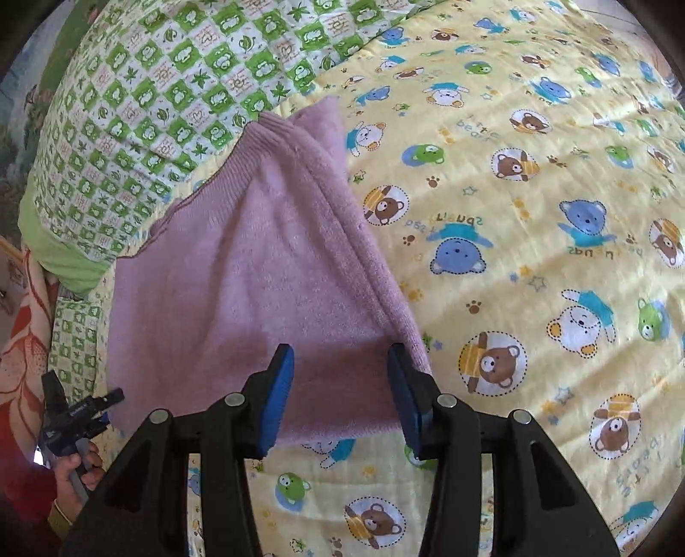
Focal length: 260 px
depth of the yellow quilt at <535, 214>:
105 mm
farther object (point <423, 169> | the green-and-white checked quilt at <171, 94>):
The green-and-white checked quilt at <171, 94>
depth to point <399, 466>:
97 mm
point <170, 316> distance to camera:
216 mm
